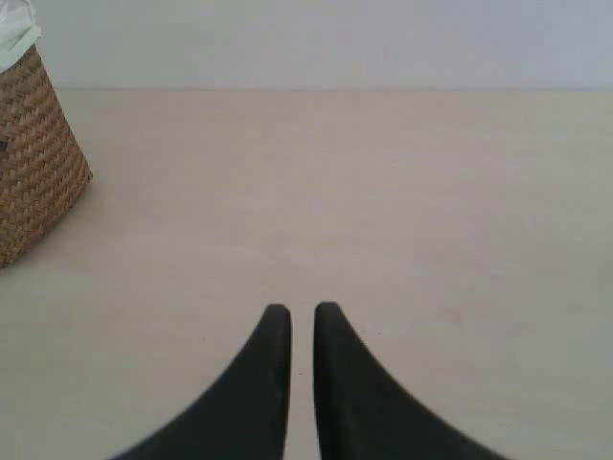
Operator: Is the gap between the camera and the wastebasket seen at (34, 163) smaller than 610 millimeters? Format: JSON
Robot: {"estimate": true}
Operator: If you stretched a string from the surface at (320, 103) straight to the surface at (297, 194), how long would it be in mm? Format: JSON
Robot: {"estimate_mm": 217}
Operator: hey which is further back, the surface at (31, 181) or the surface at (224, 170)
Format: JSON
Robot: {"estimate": "surface at (224, 170)"}
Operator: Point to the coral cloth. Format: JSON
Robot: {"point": null}
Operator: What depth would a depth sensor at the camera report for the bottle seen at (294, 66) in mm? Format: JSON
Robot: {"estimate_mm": null}
